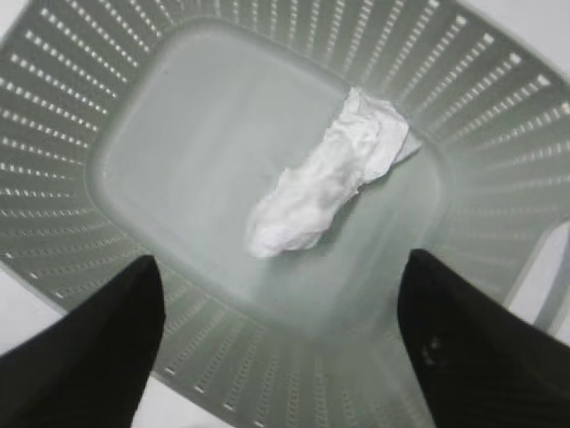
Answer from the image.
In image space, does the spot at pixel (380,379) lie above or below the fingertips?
below

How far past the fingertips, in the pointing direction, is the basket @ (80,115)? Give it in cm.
11.7 cm

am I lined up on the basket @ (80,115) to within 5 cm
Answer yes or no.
no

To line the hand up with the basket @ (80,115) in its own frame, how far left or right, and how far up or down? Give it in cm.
9.7 cm to the left; 2.1 cm up

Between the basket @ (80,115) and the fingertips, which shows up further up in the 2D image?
the basket @ (80,115)

